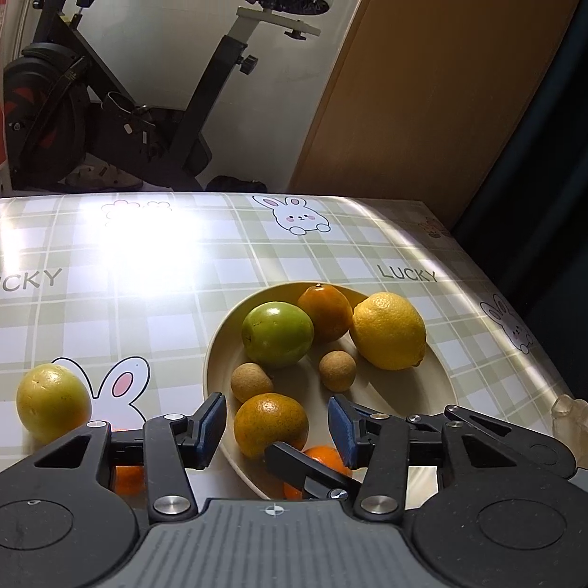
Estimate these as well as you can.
Swinging the camera to the right, is the plate at x=422, y=390 lost from view later or earlier than the middle of the current shot? -> later
A person stands opposite the camera, facing it. Is 'reach right from the green fruit at x=278, y=332' the right advice for getting the lemon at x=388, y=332? -> no
In the camera image, the yellow-green fruit at x=270, y=417 is absent from which side of the lemon: left or right? -> right
If a spotlight crossed the photo starting at the left edge, would it light the plate at x=422, y=390 before or after lighting the centre? -> after
